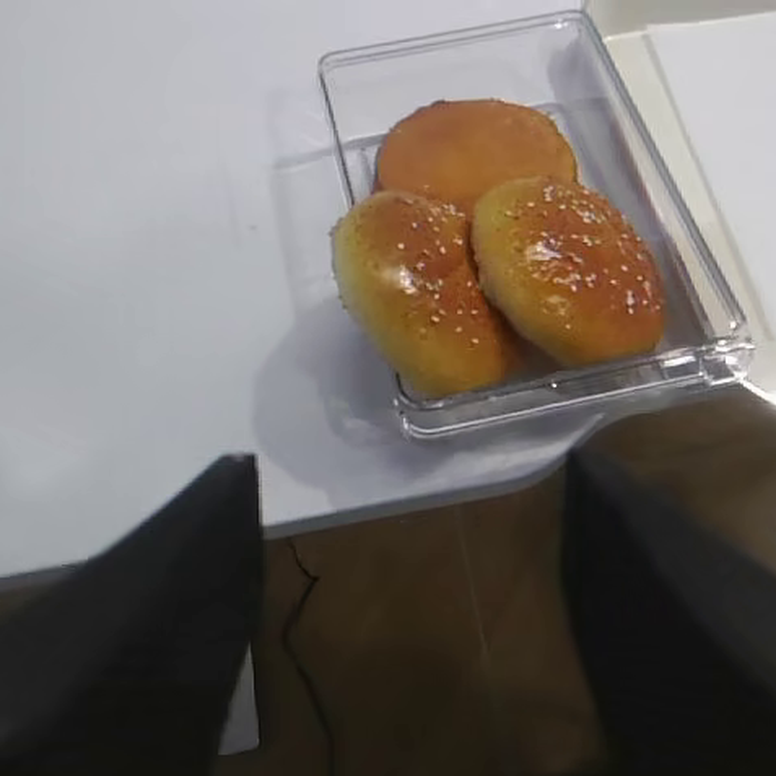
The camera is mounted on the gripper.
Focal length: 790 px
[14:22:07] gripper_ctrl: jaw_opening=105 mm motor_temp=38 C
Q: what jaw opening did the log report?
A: 105 mm
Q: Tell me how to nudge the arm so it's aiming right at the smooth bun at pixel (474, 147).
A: Needs 35 mm right and 25 mm up to point at the smooth bun at pixel (474, 147).
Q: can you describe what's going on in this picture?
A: three golden-brown buns are sitting together in a clear, open container near the edge of a white table. below the table edge there's a brown floor with a dark cable on it. two dark, blurry gripper fingers poke in from the bottom corners.
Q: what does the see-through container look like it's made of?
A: it looks like it's made of clear plastic.
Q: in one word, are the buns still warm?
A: unknown
